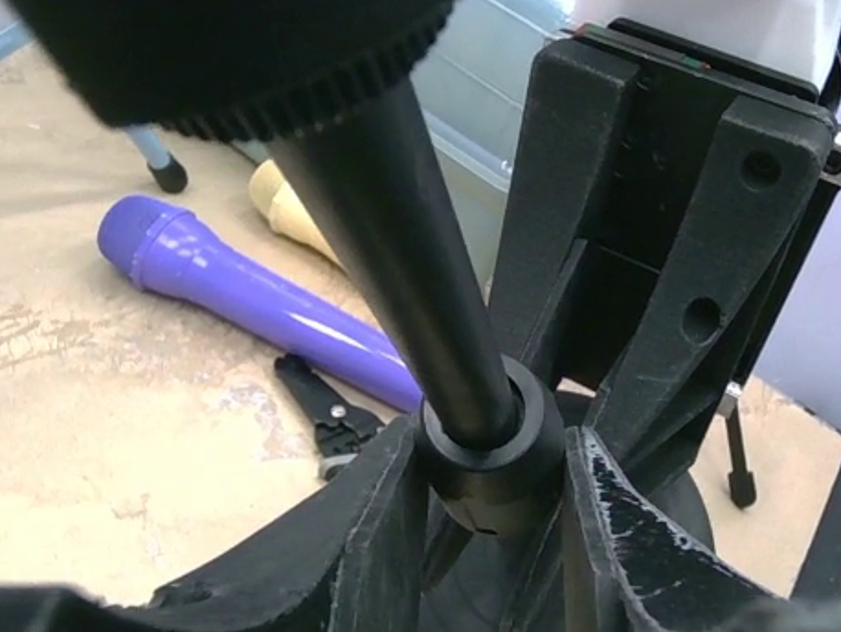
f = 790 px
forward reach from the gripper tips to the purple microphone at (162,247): 8.7 in
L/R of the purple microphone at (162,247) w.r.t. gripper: left
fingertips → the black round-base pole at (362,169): 3.8 in
